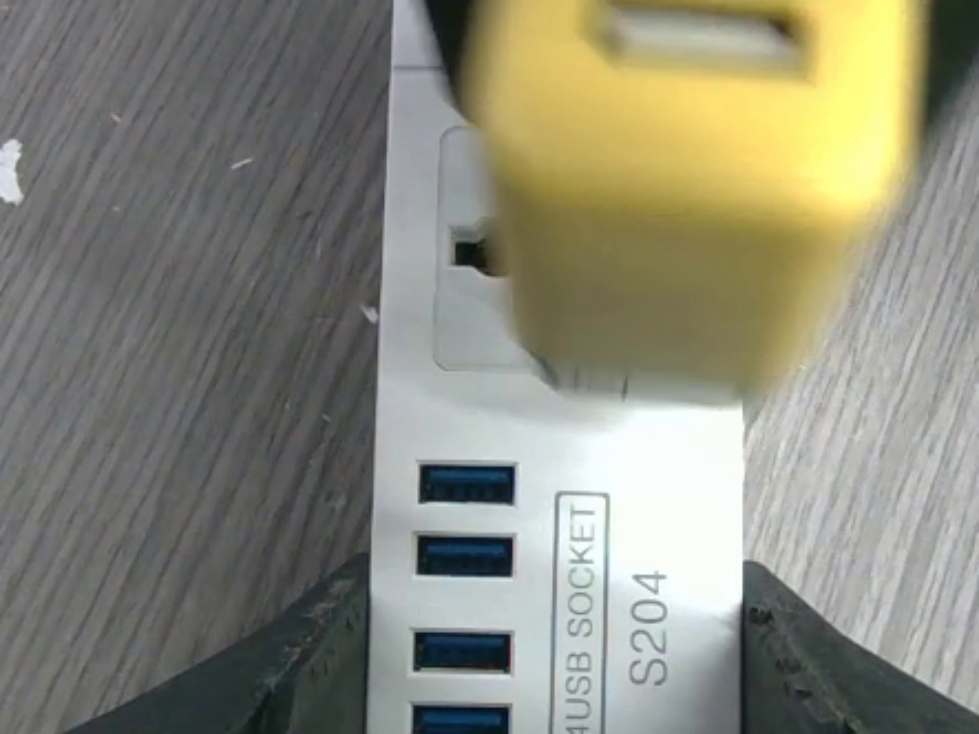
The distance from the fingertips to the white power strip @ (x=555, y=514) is 2.7 centimetres.
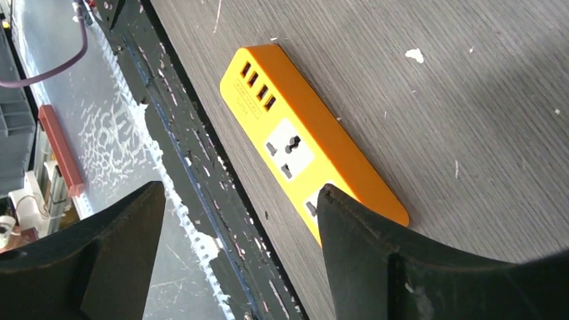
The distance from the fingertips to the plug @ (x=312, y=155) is 8.8 centimetres.
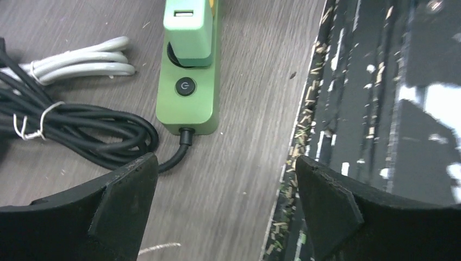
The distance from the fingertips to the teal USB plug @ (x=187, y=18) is 9.1 centimetres.
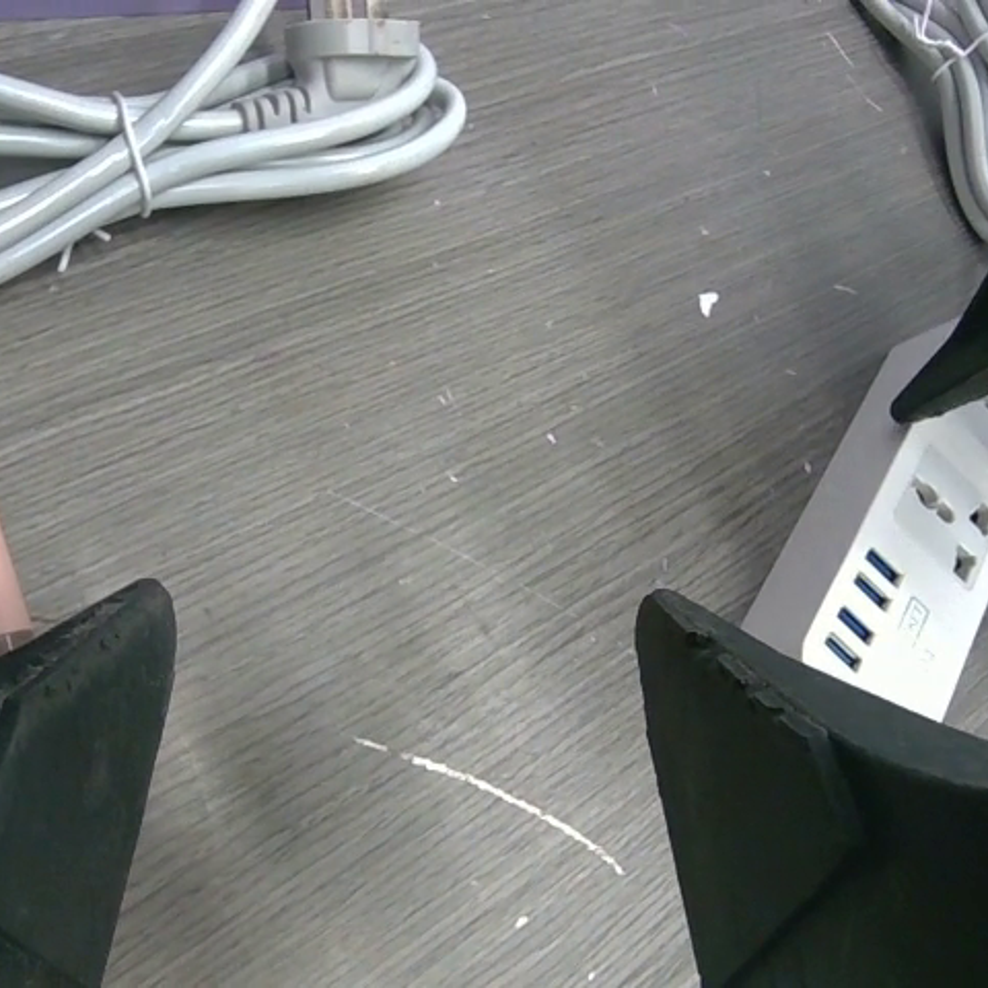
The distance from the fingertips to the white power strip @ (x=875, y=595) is 16.1 centimetres.
